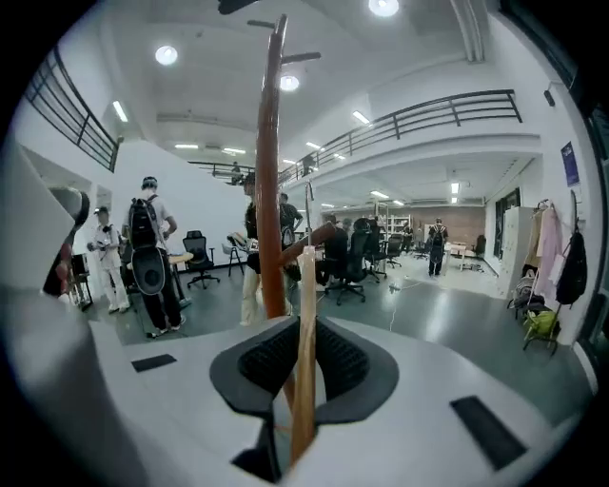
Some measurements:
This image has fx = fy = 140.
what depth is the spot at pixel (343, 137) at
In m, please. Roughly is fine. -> roughly 3.6 meters
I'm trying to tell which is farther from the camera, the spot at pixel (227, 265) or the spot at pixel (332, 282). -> the spot at pixel (227, 265)
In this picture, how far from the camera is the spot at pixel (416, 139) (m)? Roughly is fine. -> roughly 2.1 meters
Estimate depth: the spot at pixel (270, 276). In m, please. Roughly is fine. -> roughly 0.2 meters
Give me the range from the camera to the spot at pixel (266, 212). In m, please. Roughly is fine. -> roughly 0.2 meters
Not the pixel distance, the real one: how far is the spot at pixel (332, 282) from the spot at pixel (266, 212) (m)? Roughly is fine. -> roughly 2.6 meters
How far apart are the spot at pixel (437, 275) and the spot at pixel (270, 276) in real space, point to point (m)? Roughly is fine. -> roughly 4.7 meters
